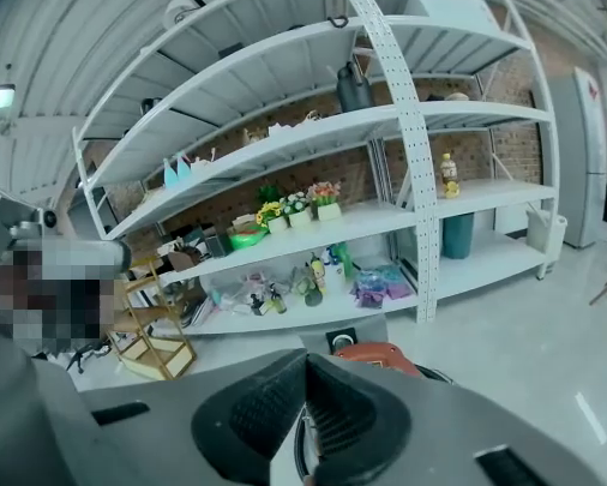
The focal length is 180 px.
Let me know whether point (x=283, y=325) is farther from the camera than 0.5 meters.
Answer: yep
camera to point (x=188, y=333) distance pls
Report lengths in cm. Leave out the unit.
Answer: 112.7
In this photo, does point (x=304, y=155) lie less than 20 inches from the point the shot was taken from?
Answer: nope
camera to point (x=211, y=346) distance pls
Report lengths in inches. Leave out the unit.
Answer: 45.4
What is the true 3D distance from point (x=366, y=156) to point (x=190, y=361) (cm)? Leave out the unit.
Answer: 194.1
